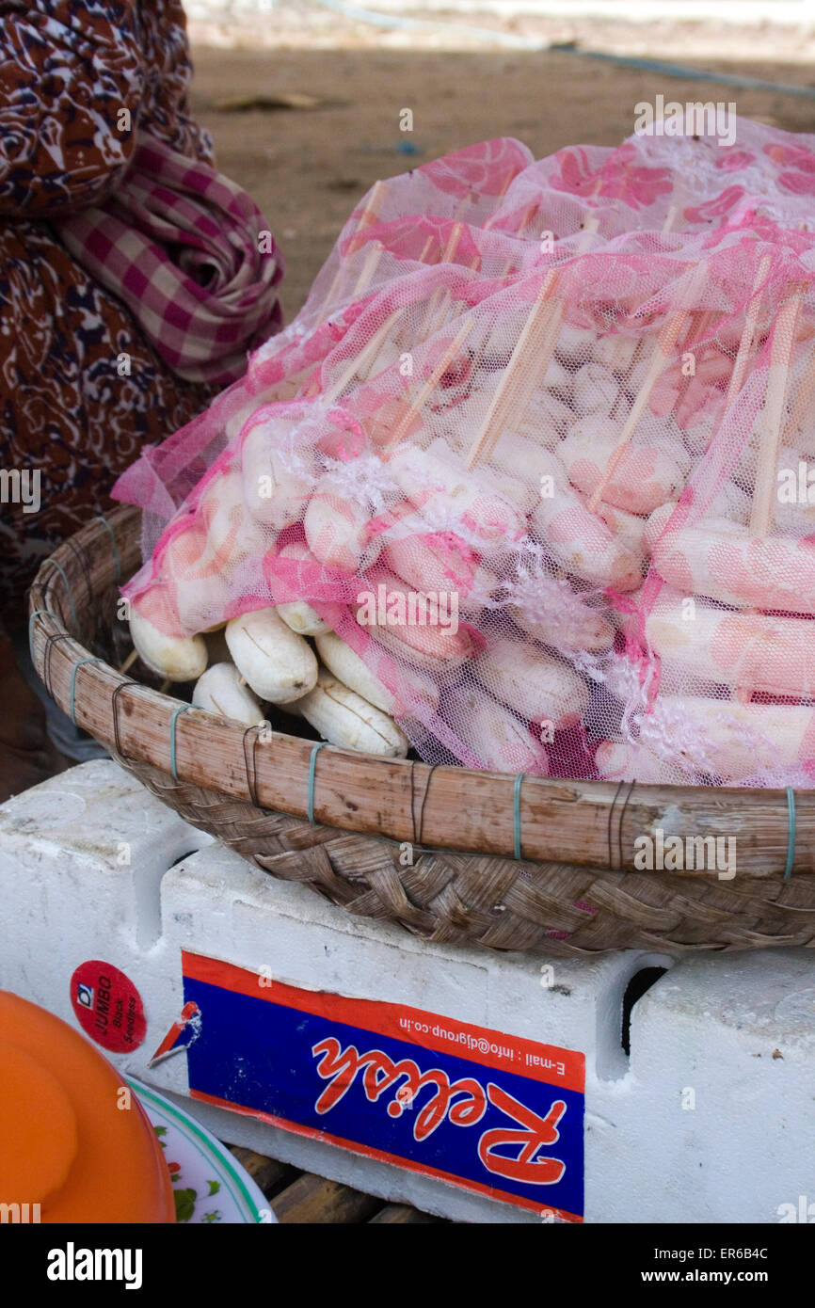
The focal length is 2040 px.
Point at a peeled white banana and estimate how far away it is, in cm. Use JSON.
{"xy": [369, 677], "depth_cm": 101.7}
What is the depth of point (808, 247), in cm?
101.0
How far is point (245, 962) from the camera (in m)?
1.076
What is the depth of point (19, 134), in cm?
128.7
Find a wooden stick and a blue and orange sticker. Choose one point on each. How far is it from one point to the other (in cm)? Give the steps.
Wooden stick: pixel (525, 362), depth ≈ 103.2 cm
Blue and orange sticker: pixel (391, 1086), depth ≈ 104.1 cm
Difference in the image plane ≈ 37.4 cm
Depth difference = 104.1 - 103.2 = 0.9 cm
Straight-line distance = √(difference in the image plane² + depth difference²) = √(37.4² + 0.9²) = 37.4 cm
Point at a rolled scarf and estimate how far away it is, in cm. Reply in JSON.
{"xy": [183, 262], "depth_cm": 145.8}
